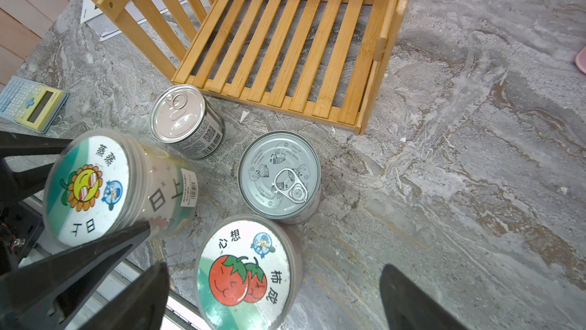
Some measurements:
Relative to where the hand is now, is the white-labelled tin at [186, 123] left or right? Left
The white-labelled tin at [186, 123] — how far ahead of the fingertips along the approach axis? 19.2 cm
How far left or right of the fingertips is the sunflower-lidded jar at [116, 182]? Left: 11.3 cm
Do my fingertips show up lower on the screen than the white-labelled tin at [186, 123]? Yes
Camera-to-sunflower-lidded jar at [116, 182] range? 16.1 cm
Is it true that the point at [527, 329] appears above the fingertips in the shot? No
